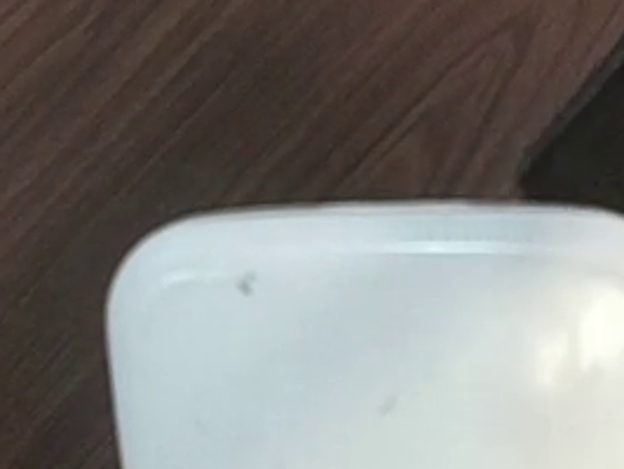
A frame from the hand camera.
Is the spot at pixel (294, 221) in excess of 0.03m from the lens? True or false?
True.

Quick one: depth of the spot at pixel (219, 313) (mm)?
66mm.

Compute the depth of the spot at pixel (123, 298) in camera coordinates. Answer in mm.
69mm.

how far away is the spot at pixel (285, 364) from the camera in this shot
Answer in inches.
2.5in.

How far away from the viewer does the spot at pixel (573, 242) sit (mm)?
62mm.

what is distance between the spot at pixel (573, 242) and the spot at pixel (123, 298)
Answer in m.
0.039m.

